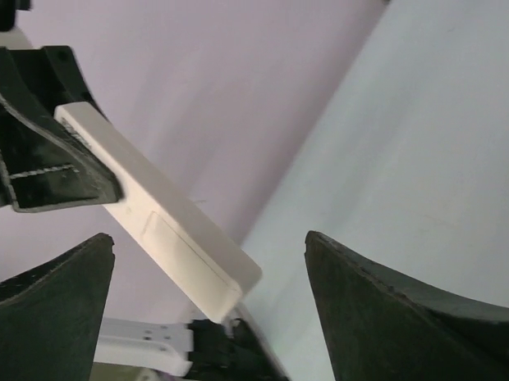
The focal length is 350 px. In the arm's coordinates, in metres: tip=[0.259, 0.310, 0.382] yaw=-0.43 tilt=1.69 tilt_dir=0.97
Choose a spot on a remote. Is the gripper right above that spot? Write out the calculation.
Remote: pixel (163, 217)
Where the gripper would land: right of the picture
Error right in the picture ≈ -0.020 m
Error up in the picture ≈ 0.024 m
Picture right, in the arm's axes = (cos(yaw), sin(yaw)) = (cos(-0.43), sin(-0.43)) = (0.909, -0.417)
Picture up, in the arm's axes = (-sin(yaw), cos(yaw)) = (0.417, 0.909)
Move = error right · picture right + error up · picture up = -0.020 · (0.909, -0.417) + 0.024 · (0.417, 0.909) = (-0.008, 0.030) m
Goal = tip + move = (0.259, 0.310) + (-0.008, 0.030) = (0.251, 0.340) m
Length of the move = √((-0.008)² + 0.030²) = 0.031 m
Lined up (within 0.02 m)? 0.031 ≥ 0.02, so no
